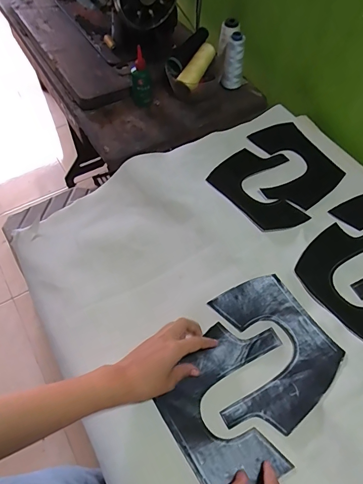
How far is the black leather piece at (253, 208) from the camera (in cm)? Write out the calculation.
Edges: (230, 156), (304, 222)
True size: about 17.3 cm
Size in pixels = sqrt((304 - 230)^2 + (222 - 156)^2) = 99 px
Focal length: about 370 px
Distance = focal length * true size / size in pixels = 370 * 17.3 / 99 = 64.7 cm
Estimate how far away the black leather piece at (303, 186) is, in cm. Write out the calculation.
Edges: (251, 134), (320, 200)
True size: about 17.6 cm
Size in pixels = sqrt((320 - 251)^2 + (200 - 134)^2) = 95 px
Distance = focal length * true size / size in pixels = 370 * 17.6 / 95 = 68.5 cm
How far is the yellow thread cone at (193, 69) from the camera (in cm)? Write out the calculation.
Edges: (213, 47), (185, 85)
True size: about 10.2 cm
Size in pixels = sqrt((213 - 185)^2 + (85 - 47)^2) = 47 px
Distance = focal length * true size / size in pixels = 370 * 10.2 / 47 = 80.3 cm
